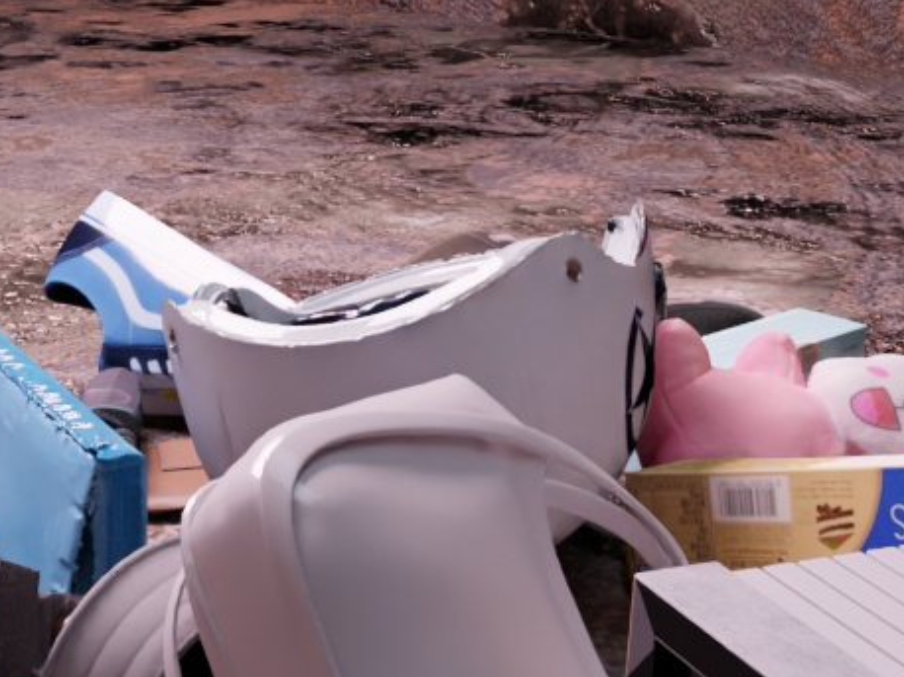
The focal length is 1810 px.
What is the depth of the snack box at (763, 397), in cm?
105.0
